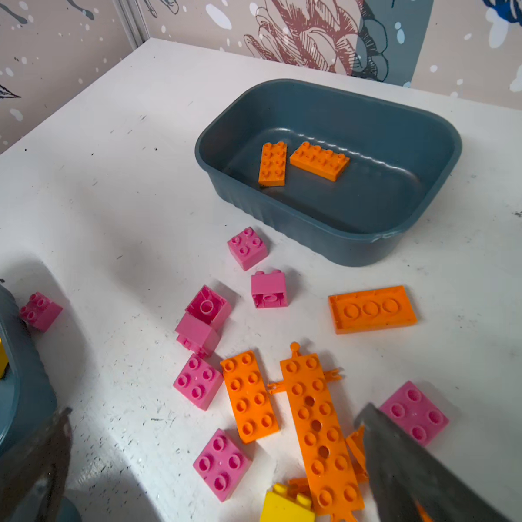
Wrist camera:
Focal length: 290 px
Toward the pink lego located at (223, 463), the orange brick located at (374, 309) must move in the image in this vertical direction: down.
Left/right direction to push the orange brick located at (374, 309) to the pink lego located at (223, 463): left.
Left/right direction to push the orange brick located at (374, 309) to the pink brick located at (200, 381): left.
